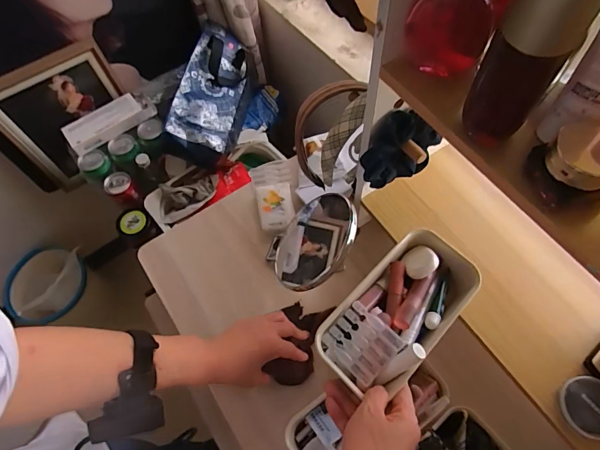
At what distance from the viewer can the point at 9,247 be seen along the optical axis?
1.09 meters

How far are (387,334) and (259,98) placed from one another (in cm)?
74.7

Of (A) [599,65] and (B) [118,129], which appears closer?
(A) [599,65]

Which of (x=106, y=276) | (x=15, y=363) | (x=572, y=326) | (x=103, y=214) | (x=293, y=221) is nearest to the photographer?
(x=15, y=363)

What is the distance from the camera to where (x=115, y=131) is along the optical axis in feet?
2.74

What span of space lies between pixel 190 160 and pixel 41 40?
346 mm

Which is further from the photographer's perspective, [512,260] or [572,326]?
[512,260]

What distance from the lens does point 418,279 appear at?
45.8 centimetres

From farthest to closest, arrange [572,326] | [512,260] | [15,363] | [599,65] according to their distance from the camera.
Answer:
1. [512,260]
2. [572,326]
3. [15,363]
4. [599,65]

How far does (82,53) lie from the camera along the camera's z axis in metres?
0.80

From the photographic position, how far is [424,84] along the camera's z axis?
36.2cm

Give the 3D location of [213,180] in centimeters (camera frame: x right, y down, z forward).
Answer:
(-18.7, -9.7, 86.6)

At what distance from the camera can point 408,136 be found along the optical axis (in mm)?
437

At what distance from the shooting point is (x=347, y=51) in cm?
86.1

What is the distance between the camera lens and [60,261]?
1.18 m

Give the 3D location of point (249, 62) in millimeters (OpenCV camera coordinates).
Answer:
(-116, -370, 910)

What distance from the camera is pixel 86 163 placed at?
0.82m

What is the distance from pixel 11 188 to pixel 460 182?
1047 mm

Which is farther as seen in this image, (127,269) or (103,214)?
(127,269)

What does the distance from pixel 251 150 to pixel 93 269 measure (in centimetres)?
76.7

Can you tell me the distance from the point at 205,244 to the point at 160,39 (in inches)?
27.78

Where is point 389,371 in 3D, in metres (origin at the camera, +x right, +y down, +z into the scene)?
(0.091, 0.149, 0.409)

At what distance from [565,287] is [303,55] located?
0.71 m
